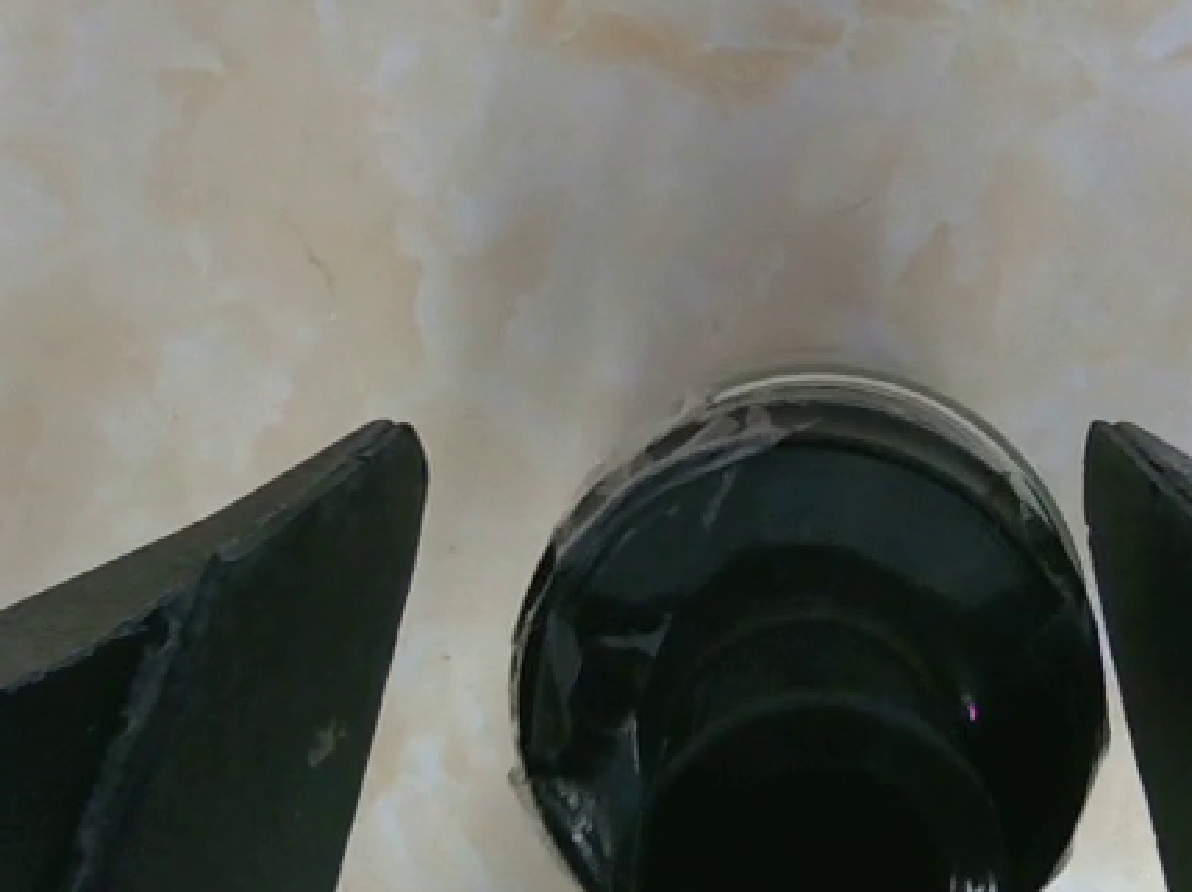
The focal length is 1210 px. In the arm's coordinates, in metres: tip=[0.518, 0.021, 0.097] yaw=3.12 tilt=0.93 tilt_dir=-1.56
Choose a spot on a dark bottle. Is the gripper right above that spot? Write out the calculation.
Dark bottle: at (812, 668)
Spot straight below the gripper: (747, 456)
Gap right in the picture ≈ 0.007 m
Gap up in the picture ≈ -0.011 m
Picture right, in the arm's axes = (cos(yaw), sin(yaw)) = (cos(3.12), sin(3.12)) = (-1.000, 0.022)
Picture up, in the arm's axes = (-sin(yaw), cos(yaw)) = (-0.022, -1.000)
Move = gap right × picture right + gap up × picture up = 0.007 × (-1.000, 0.022) + (-0.011) × (-0.022, -1.000) = (-0.007, 0.011) m
Target = tip + move = (0.518, 0.021) + (-0.007, 0.011) = (0.511, 0.032) m
Length of the move = √((-0.007)² + 0.011²) = 0.013 m
Lined up (within 0.02 m)? 0.013 < 0.02, so yes
